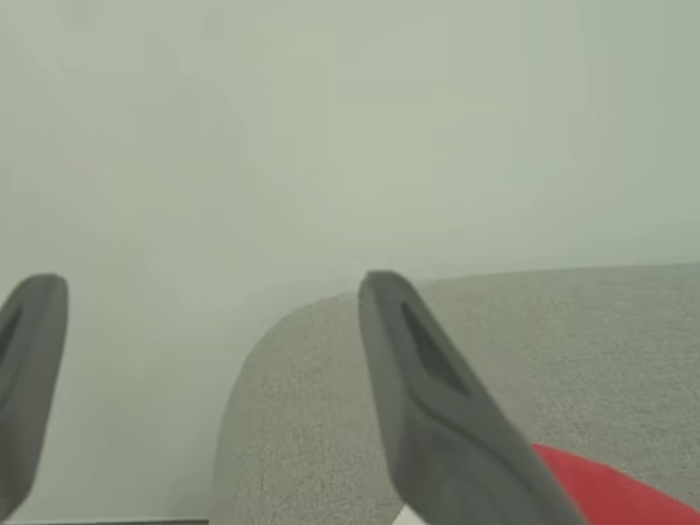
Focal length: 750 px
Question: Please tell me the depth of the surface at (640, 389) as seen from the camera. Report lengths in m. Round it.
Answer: 0.38 m

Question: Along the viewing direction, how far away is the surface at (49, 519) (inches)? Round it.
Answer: 26 in

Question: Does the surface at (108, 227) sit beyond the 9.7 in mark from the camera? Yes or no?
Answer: yes

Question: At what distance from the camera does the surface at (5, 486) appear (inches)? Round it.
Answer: 3 in

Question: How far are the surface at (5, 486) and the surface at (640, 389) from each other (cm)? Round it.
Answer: 35 cm

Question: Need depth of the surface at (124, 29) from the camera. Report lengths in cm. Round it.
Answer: 46 cm

